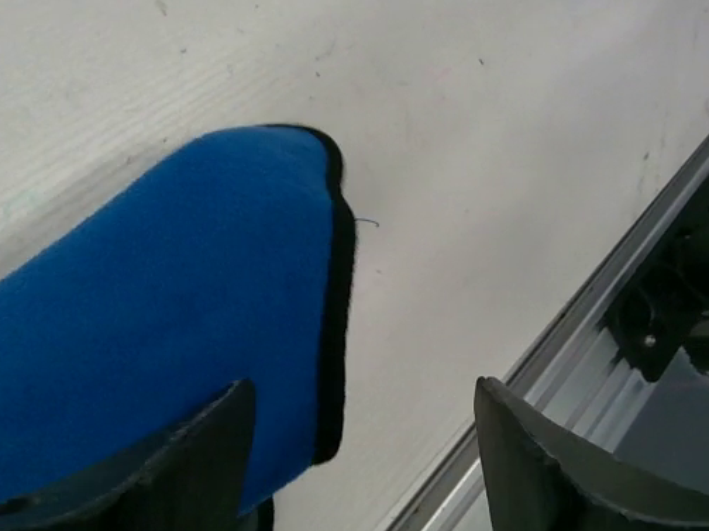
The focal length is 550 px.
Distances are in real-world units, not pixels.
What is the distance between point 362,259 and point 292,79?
0.098 m

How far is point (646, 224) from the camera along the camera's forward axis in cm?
40.4

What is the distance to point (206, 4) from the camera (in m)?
0.267

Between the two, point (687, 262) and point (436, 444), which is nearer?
point (436, 444)

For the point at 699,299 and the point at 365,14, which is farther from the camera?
the point at 699,299

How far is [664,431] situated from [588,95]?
0.866ft

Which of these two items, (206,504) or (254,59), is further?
(254,59)

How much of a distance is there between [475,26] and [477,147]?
0.248 feet

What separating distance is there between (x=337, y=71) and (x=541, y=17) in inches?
6.54

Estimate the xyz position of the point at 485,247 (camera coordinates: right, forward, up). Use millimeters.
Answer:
(81, 335, 11)

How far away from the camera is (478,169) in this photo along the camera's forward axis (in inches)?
13.21

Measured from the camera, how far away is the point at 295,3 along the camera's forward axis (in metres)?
0.287

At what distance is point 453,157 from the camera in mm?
327

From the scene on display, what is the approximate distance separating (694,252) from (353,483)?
296mm

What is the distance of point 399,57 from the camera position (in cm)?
31.4

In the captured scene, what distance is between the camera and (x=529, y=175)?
13.95 inches

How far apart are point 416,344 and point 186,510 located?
8.69 inches

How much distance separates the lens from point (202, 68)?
0.264 m

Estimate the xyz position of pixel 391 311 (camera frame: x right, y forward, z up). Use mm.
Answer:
(20, 301, -26)

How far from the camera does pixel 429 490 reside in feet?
1.007

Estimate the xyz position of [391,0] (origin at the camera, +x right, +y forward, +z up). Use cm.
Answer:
(2.1, 31.4, 14.8)

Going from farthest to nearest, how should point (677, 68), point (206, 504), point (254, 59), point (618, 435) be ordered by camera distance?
point (677, 68)
point (618, 435)
point (254, 59)
point (206, 504)

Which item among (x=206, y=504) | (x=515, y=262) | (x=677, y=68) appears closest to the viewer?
(x=206, y=504)
